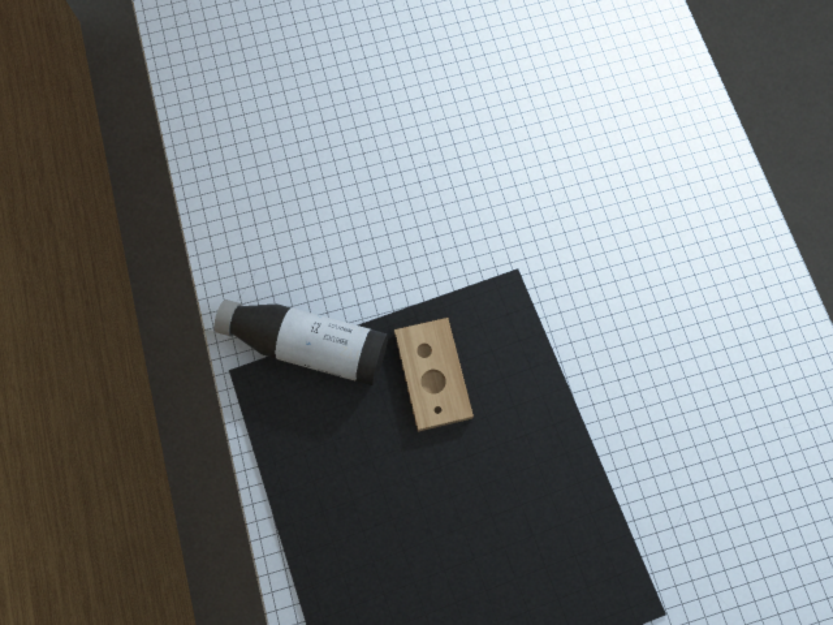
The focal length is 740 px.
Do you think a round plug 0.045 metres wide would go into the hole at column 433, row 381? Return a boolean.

False

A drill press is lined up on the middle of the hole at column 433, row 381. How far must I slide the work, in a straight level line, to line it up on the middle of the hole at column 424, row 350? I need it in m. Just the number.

0.028

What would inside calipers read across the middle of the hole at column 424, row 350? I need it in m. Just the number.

0.013

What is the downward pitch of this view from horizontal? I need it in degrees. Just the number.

74

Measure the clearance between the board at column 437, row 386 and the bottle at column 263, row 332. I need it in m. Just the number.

0.008

